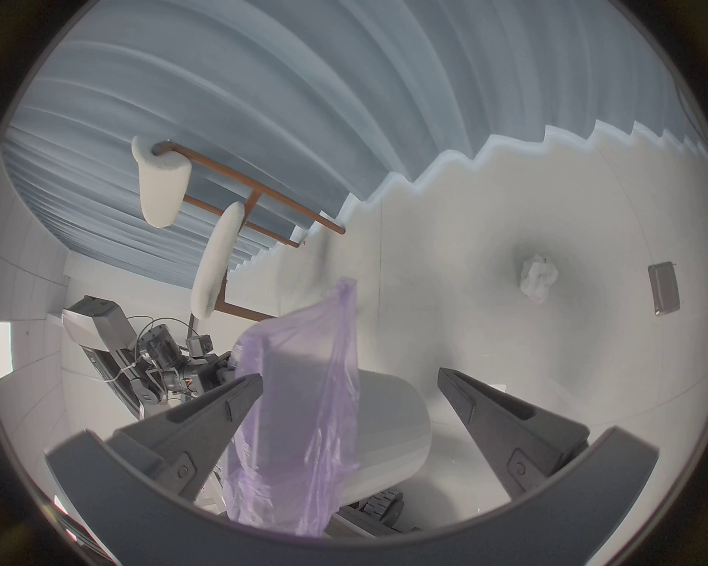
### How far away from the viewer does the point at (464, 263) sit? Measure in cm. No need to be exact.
Its depth is about 45 centimetres.

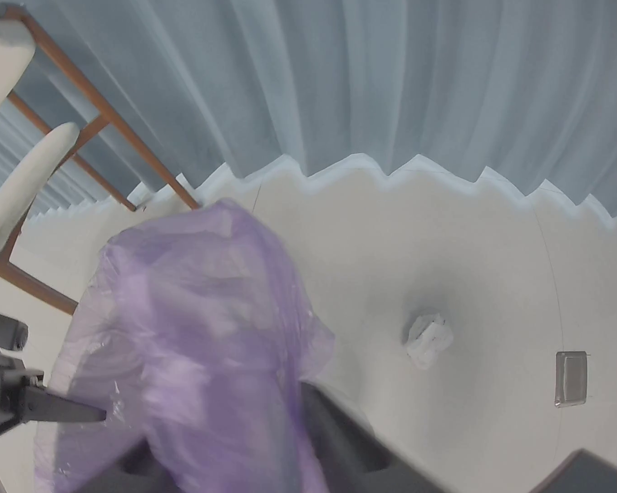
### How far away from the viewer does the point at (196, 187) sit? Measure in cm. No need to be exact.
Its depth is about 70 centimetres.

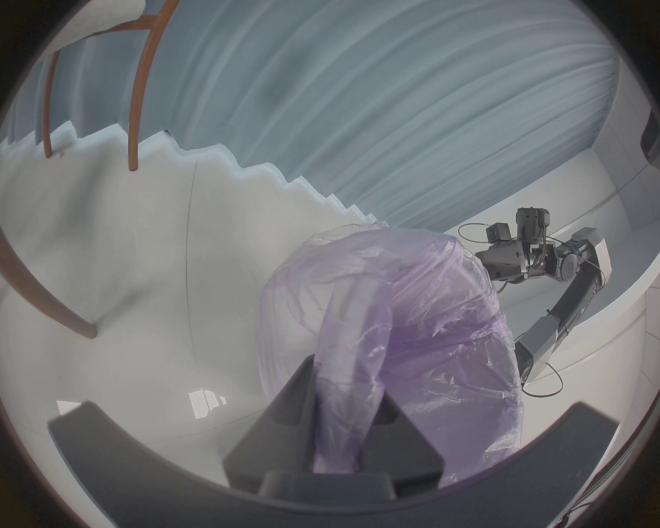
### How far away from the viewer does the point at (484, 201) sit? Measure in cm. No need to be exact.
Its depth is about 133 centimetres.

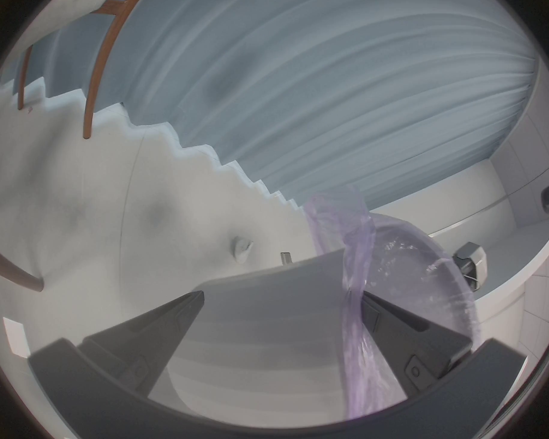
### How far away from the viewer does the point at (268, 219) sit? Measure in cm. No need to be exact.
Its depth is about 90 centimetres.

